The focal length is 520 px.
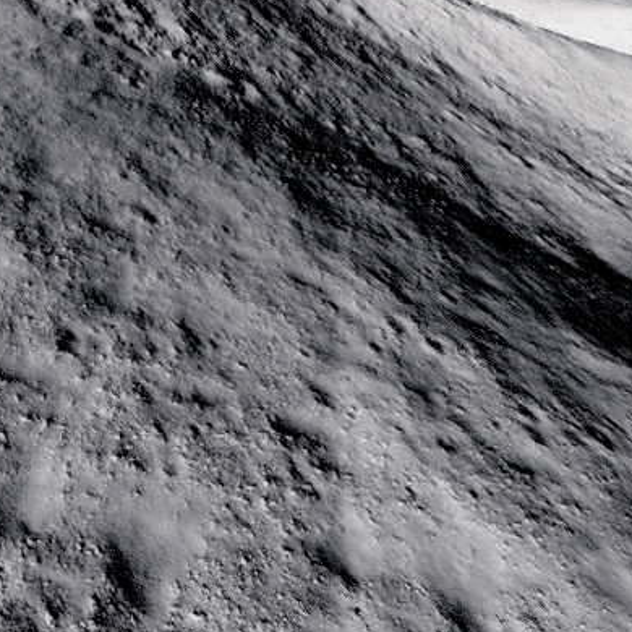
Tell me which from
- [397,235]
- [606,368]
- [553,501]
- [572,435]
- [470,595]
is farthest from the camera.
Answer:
[397,235]

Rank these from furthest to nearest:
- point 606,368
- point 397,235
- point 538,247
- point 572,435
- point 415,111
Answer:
point 415,111, point 538,247, point 397,235, point 606,368, point 572,435

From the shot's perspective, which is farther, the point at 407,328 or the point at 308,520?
the point at 407,328

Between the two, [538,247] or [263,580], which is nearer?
[263,580]

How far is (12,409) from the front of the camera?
7.15 metres

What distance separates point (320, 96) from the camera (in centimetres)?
2138

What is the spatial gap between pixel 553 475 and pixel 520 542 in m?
1.78

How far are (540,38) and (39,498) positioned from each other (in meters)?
47.5

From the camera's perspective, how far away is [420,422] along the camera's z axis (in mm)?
8968

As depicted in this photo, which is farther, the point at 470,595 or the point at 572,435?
the point at 572,435

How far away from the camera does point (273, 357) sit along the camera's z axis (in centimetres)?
931

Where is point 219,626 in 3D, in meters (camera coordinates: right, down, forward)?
(-1.10, 3.55, 5.66)

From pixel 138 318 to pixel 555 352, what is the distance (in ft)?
30.2

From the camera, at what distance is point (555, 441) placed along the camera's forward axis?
9.39 m

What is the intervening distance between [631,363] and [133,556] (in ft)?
39.2

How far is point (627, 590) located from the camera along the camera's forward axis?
710 cm

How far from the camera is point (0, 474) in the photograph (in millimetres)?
6440

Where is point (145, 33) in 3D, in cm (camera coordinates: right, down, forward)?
(-580, -957, 1917)

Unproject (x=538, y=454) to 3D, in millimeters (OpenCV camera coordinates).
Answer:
(4043, 2520, 9003)

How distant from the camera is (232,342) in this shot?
30.5ft

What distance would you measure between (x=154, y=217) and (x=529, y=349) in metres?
8.82

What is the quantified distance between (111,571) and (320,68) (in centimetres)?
2290

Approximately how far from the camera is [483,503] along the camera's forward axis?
7.82 meters
